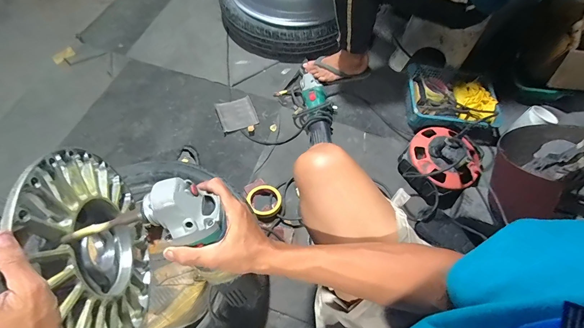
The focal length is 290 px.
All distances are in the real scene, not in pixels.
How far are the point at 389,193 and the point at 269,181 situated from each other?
0.357 m

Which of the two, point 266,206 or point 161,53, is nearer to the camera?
point 266,206

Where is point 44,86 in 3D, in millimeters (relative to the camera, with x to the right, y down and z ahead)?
(-839, -263, 972)

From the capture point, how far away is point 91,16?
1153 millimetres

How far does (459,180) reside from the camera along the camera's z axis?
2.576 ft

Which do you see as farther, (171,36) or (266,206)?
(171,36)

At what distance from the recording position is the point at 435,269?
33.3cm

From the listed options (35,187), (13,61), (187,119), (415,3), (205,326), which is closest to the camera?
(35,187)

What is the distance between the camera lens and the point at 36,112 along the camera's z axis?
0.920m

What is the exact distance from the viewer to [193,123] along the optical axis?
94.5 cm

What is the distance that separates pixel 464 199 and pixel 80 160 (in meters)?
0.884

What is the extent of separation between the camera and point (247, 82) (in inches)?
40.79

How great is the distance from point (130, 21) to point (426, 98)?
1.135 metres

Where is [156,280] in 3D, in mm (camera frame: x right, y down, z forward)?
(-260, 224, 549)

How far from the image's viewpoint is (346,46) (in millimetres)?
897

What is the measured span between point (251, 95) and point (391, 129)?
19.56 inches

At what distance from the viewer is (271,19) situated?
1.000 m

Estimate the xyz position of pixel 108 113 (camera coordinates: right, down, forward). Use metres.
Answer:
(-0.586, -0.162, 0.914)

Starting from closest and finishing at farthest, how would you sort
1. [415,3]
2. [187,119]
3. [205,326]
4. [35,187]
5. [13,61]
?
[35,187]
[205,326]
[415,3]
[187,119]
[13,61]

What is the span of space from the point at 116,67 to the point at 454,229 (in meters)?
1.231

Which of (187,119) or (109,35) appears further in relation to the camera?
(109,35)

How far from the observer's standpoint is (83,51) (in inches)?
42.91

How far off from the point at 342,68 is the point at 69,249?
3.028ft
